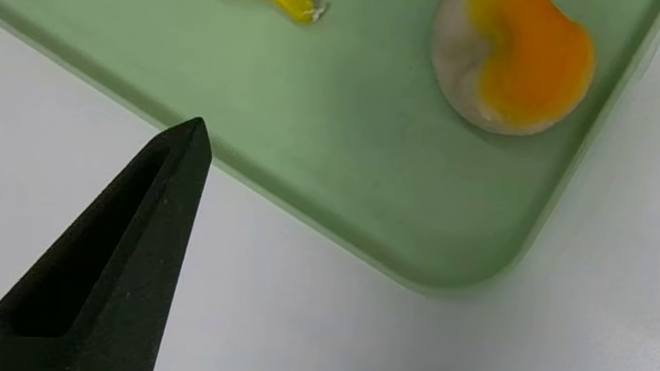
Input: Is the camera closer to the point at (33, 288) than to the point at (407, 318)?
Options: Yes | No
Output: Yes
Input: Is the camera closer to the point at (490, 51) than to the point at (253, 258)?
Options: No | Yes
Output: Yes
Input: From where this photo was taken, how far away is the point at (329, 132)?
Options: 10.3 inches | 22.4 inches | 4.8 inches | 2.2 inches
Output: 10.3 inches
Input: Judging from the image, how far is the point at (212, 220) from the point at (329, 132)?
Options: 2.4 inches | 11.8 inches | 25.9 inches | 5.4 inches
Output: 2.4 inches
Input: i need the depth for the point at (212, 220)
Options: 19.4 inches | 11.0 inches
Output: 11.0 inches
